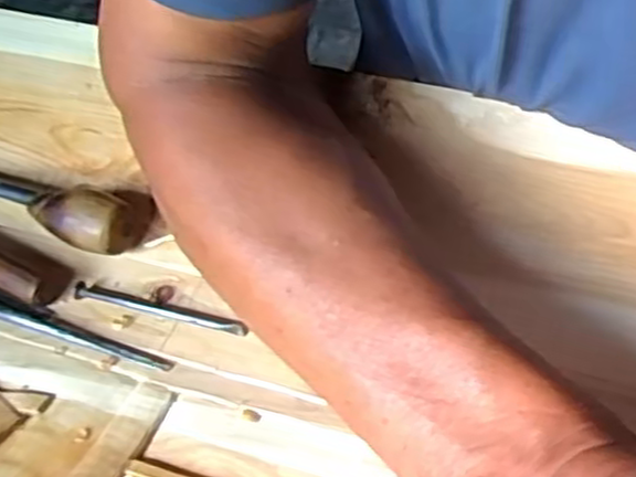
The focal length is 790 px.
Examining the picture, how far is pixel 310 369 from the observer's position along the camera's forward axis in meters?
0.27

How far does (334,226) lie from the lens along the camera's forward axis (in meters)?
0.27

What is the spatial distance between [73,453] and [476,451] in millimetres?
173

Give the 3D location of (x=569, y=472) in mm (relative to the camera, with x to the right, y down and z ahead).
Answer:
(68, 64, 205)

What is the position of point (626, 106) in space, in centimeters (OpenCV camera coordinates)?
(12.3, -5.3, 30.1)

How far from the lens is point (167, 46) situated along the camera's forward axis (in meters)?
0.30

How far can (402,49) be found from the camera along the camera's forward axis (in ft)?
1.19

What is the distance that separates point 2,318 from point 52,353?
32 millimetres

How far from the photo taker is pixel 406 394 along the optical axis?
242 mm

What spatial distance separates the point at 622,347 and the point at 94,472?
0.21 meters

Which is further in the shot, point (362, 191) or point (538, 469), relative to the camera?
point (362, 191)

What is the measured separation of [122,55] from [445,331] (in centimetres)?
17.0

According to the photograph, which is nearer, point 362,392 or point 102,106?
point 362,392

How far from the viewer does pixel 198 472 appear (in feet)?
1.03

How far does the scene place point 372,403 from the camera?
248 mm

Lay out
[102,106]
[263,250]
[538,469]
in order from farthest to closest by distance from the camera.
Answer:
[102,106] → [263,250] → [538,469]

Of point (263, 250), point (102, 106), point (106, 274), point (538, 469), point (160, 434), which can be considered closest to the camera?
point (538, 469)

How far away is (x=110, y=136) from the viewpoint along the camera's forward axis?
1.410ft

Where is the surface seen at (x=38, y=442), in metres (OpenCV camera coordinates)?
(-0.109, 0.081, 0.332)

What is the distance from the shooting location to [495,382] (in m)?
0.23

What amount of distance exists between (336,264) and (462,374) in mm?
59

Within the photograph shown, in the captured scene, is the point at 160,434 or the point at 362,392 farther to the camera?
the point at 160,434

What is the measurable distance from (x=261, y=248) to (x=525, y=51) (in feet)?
0.43
